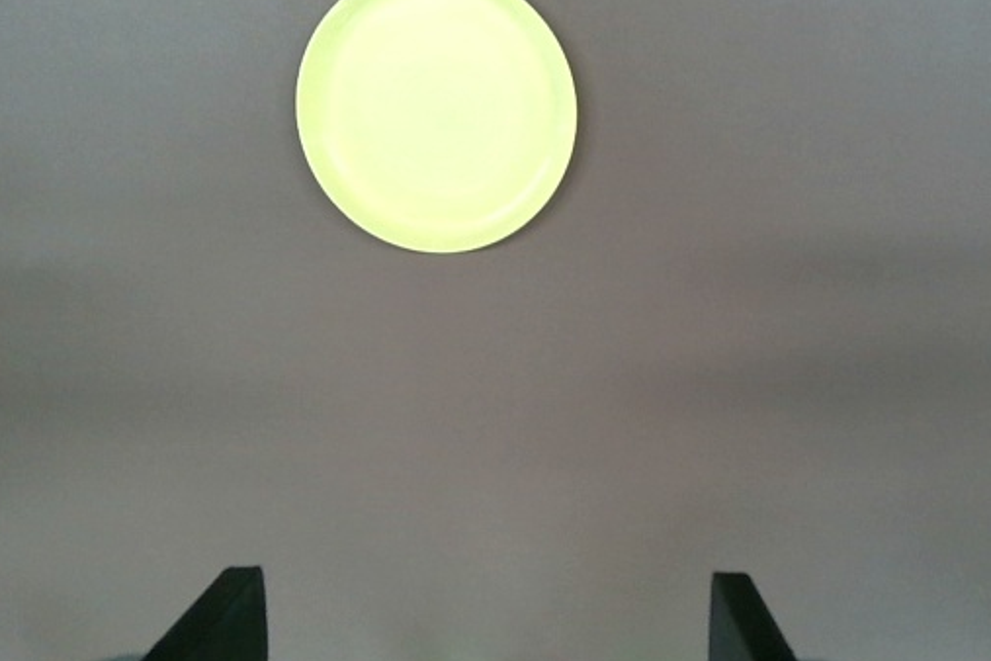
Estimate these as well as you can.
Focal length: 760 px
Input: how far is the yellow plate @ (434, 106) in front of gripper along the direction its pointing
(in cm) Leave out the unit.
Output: 36.7
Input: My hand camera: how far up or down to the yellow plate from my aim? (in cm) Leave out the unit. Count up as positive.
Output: +15.9
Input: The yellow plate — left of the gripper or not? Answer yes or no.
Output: Yes.
